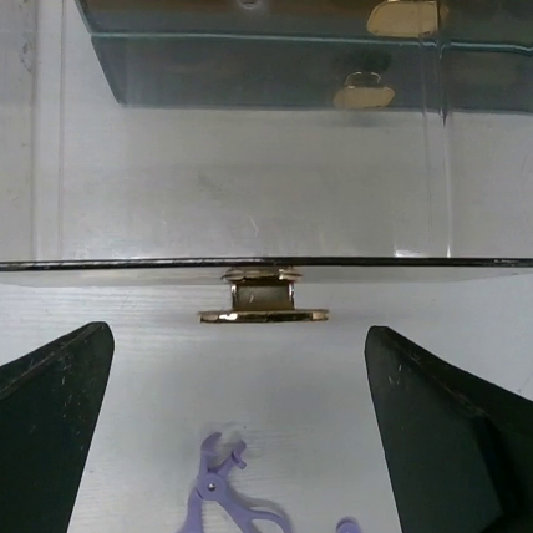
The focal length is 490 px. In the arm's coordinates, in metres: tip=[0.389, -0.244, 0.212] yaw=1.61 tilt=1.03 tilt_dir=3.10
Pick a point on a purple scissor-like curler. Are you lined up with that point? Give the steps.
Purple scissor-like curler: at (213, 477)
Where the gripper would land if lowered vertically: (214, 341)
Error right in the image ≈ 0.001 m
Error up in the image ≈ -0.090 m
Image right, in the arm's axes = (cos(yaw), sin(yaw)) = (cos(1.61), sin(1.61)) = (-0.039, 0.999)
Image up, in the arm's axes = (-sin(yaw), cos(yaw)) = (-0.999, -0.039)
Move = error right × image right + error up × image up = 0.001 × (-0.039, 0.999) + (-0.090) × (-0.999, -0.039) = (0.090, 0.005) m
Target = tip + move = (0.389, -0.244) + (0.090, 0.005) = (0.479, -0.239) m
Distance to move = √(0.090² + 0.005²) = 0.090 m
Lined up (within 0.02 m)? 0.090 ≥ 0.02, so no
